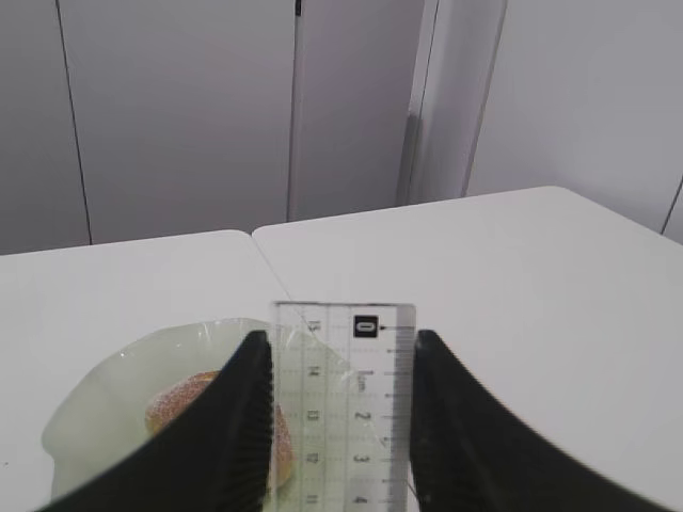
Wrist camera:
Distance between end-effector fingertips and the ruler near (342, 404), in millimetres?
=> I'd put it at 14 millimetres.
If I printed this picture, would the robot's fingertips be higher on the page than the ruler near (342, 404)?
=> Yes.
